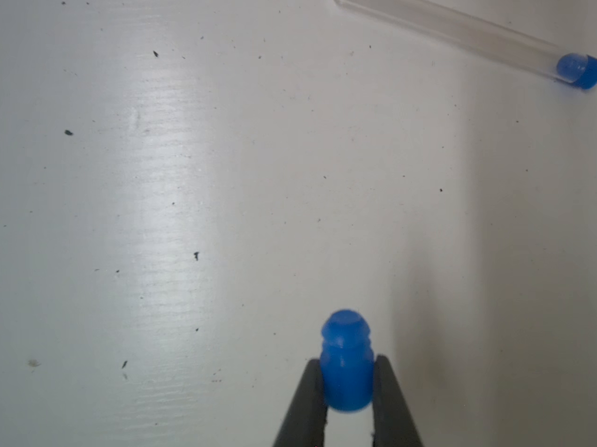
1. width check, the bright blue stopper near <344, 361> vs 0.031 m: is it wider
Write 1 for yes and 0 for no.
0
